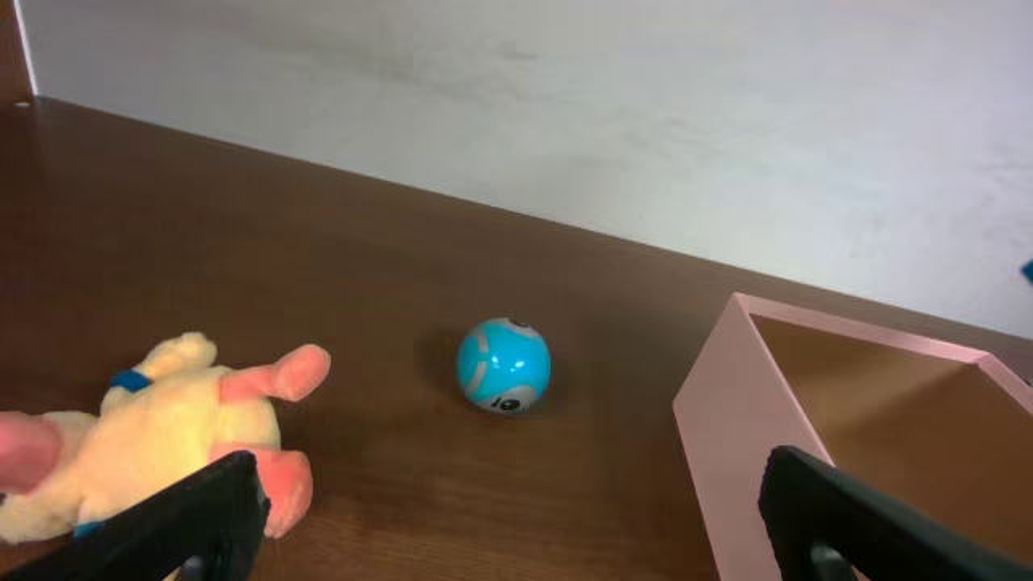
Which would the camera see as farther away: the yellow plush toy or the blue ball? the blue ball
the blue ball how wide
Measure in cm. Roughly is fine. 6 cm
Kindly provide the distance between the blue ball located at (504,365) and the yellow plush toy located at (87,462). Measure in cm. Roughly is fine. 20 cm
